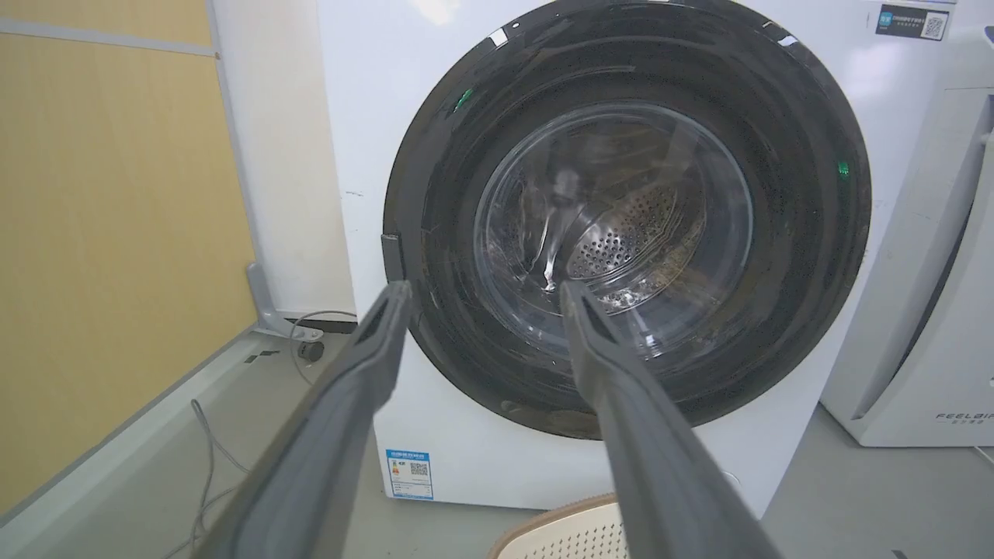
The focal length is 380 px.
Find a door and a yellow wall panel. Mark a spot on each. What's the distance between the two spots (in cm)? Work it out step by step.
Door: pixel (791, 257), depth: about 37.9 cm
Yellow wall panel: pixel (100, 233), depth: about 65.9 cm
Difference across the image: about 101.9 cm
Depth difference = 65.9 - 37.9 = 28.0 cm
Straight-line distance = sqrt(difference across the image^2 + depth difference^2) = sqrt(101.9^2 + 28.0^2) = 105.7 cm
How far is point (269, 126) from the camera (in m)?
0.937
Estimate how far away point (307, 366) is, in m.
1.014
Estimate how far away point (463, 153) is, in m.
0.386
